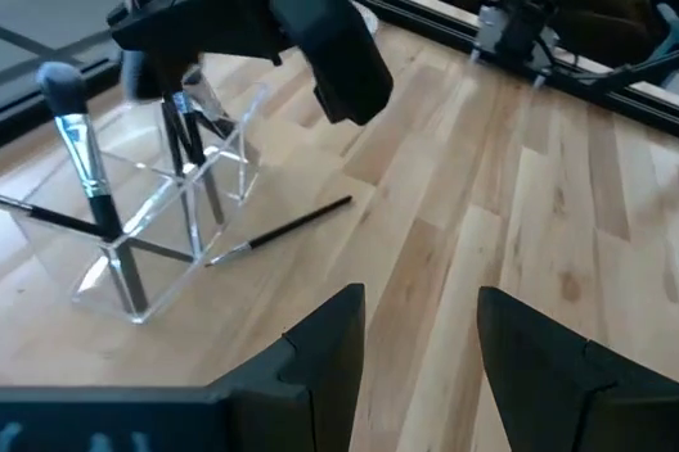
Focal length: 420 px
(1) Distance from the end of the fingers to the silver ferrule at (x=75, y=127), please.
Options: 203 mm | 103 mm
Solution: 203 mm
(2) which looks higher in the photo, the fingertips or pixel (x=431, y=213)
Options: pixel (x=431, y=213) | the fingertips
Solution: pixel (x=431, y=213)
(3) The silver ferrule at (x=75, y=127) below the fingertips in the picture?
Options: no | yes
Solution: no
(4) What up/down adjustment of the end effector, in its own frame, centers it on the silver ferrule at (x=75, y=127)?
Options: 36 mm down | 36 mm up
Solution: 36 mm up
